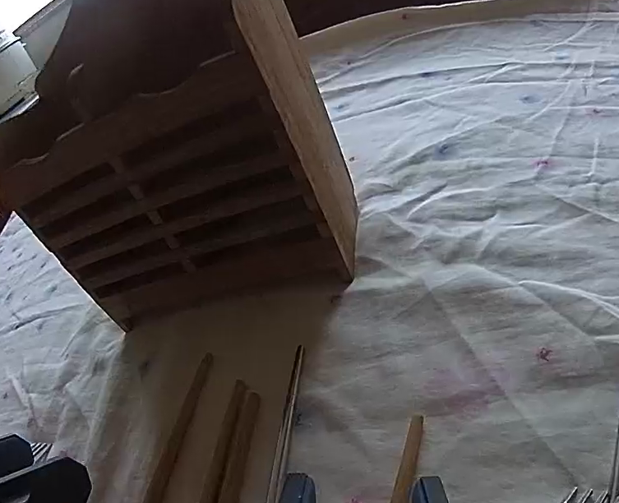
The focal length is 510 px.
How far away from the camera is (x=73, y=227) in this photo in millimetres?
232

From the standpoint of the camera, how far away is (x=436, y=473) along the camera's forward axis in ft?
0.49

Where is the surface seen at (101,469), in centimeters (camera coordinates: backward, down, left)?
(-20.5, 9.5, 9.9)

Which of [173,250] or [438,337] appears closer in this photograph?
[438,337]

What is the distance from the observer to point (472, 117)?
30.8 cm

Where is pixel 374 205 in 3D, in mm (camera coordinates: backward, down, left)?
(-272, -25, -34)

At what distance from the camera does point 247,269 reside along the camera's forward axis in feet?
0.79

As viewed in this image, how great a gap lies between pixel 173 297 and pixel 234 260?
4.6 centimetres

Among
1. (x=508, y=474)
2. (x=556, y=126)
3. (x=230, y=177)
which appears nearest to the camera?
(x=508, y=474)

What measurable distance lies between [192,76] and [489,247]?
0.467ft

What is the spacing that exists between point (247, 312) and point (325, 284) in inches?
1.59

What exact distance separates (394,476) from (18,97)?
1853 millimetres

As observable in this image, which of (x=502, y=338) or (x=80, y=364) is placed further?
(x=80, y=364)

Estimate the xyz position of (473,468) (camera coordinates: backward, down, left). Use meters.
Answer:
(-0.145, 0.068, -0.052)

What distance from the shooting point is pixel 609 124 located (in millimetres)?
254

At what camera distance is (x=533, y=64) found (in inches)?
13.52

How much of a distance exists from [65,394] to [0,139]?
5.72 inches

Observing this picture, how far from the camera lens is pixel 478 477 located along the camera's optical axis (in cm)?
14.1

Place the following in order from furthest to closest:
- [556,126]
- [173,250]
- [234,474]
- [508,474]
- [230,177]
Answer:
[556,126]
[173,250]
[230,177]
[234,474]
[508,474]

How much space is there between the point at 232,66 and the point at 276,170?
4.8cm

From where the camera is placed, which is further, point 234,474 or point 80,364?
point 80,364

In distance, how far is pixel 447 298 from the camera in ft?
0.66

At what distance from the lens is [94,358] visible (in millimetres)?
271
